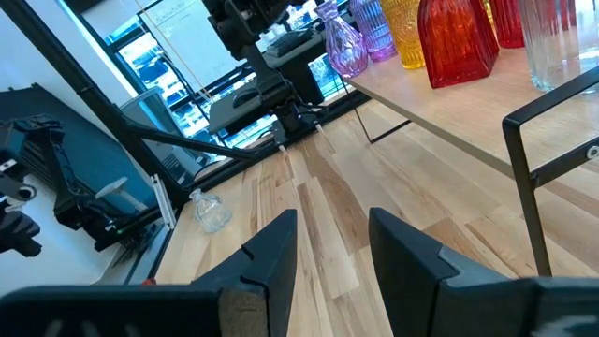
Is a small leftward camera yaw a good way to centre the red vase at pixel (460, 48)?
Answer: no
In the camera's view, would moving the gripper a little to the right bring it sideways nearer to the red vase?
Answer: yes
